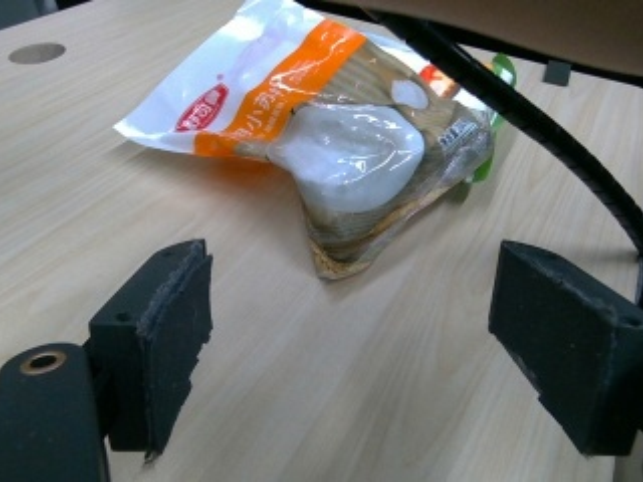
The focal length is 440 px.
Straight-line distance, the surface at (x=320, y=464) to the surface at (x=254, y=408): 3.5 cm.
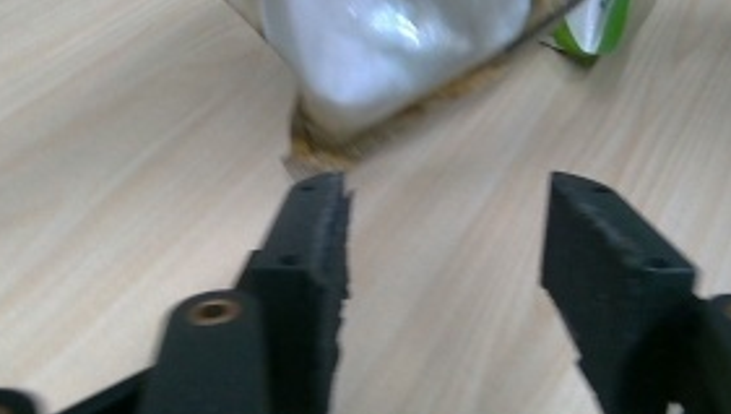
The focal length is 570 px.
Straight-line distance, the surface at (x=264, y=173) to the surface at (x=1, y=11): 17.6 cm.
